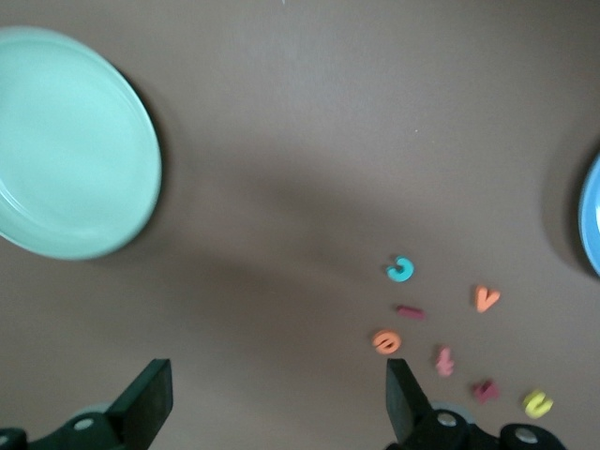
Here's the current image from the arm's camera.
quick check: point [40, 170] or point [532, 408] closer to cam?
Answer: point [40, 170]
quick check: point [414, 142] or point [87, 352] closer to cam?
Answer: point [414, 142]
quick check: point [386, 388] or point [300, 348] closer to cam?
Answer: point [386, 388]
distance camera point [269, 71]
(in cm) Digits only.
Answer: 32.5
